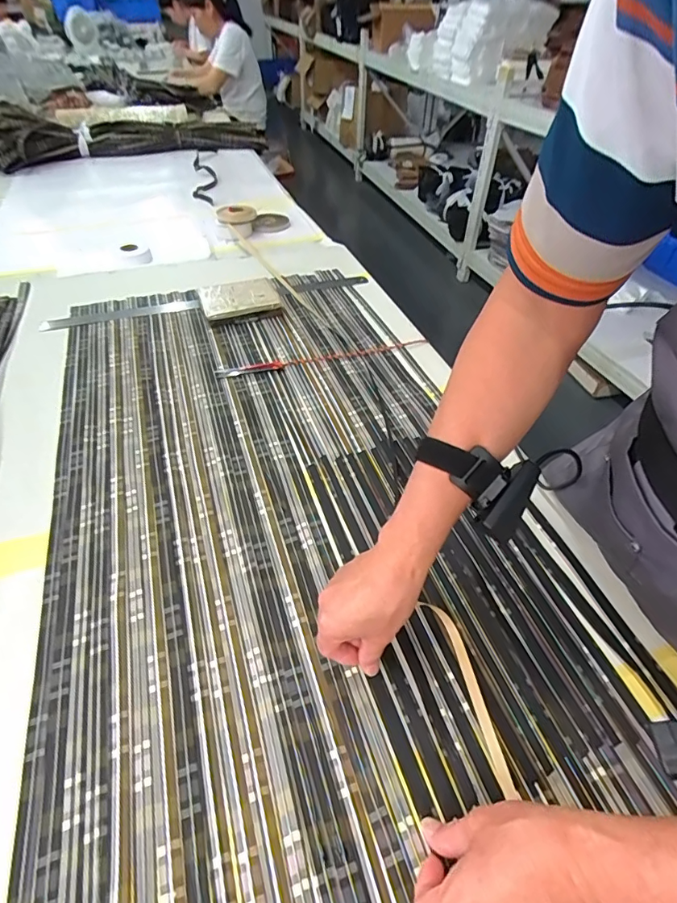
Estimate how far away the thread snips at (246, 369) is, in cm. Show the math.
Edge pixels: (215, 374), (285, 365)
Real size ~ 11.5 cm
Size in the image = sqrt((285 - 215)**2 + (374 - 365)**2) = 71 px
Focal length ~ 470 px
Depth = focal length * real size / size in the image = 470 * 11.5 / 71 = 76.1 cm
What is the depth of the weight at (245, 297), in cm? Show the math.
Edge pixels: (200, 305), (278, 293)
Real size ~ 14.9 cm
Size in the image = sqrt((278 - 200)**2 + (305 - 293)**2) = 79 px
Depth = focal length * real size / size in the image = 470 * 14.9 / 79 = 88.6 cm
